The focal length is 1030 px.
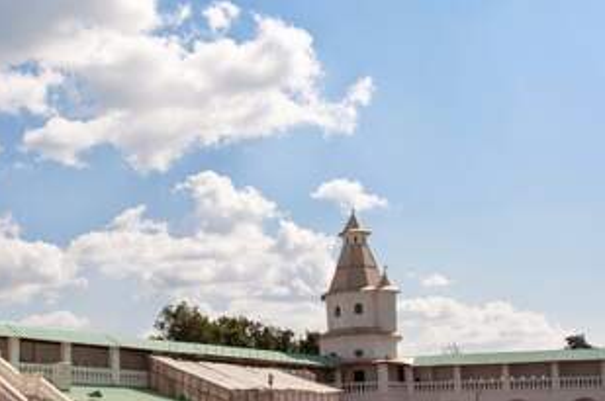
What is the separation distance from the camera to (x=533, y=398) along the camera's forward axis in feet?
207

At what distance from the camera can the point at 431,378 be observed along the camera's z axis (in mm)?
67139

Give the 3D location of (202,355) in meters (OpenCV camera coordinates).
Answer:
(-5.97, 9.26, 60.88)

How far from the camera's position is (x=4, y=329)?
4997 cm

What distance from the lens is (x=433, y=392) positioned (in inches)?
2560

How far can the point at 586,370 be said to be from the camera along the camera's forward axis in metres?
63.9

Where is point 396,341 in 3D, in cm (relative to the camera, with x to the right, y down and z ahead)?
(625, 945, 6918)

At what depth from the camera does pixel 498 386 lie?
2519 inches

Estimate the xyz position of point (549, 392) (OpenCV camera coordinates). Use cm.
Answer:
(1477, 1157, 6288)

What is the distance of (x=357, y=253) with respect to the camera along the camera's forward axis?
72.8 m

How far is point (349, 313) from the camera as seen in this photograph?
70.4m

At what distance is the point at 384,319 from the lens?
69.5 meters

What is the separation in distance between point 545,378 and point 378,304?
12180 millimetres
